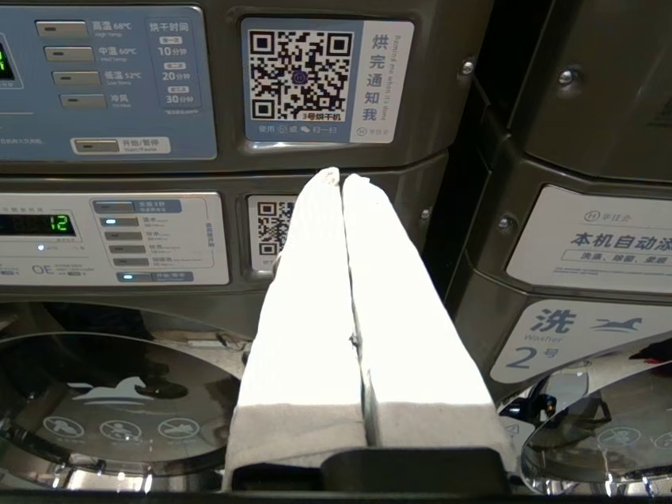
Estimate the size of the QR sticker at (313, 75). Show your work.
Physical span ≈ 6.3 cm
Edge pixels: (248, 74), (351, 76)
Span in the image = √((351 − 248)² + (76 − 74)²) = 103 px
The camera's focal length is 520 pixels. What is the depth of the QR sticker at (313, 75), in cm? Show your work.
Distance from the camera = focal length × physical span ÷ span in the image = 520 × 6.3 ÷ 103 = 31.8 cm
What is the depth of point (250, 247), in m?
0.424
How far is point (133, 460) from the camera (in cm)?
74.2
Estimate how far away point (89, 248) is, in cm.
41.3
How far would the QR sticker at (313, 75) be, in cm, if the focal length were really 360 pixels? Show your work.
Distance from the camera = focal length × physical span ÷ span in the image = 360 × 6.3 ÷ 103 = 22.0 cm
